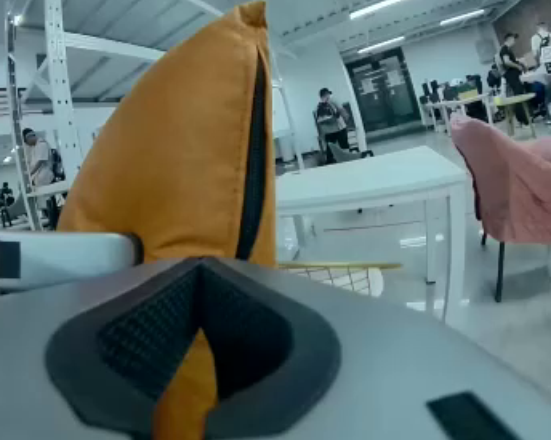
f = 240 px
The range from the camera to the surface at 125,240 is 0.117 meters.
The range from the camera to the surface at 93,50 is 0.449 meters.
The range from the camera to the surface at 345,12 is 3.281 meters.
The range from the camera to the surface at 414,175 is 0.811 meters.
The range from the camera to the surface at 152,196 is 0.122 meters.
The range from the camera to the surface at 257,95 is 0.132 meters.
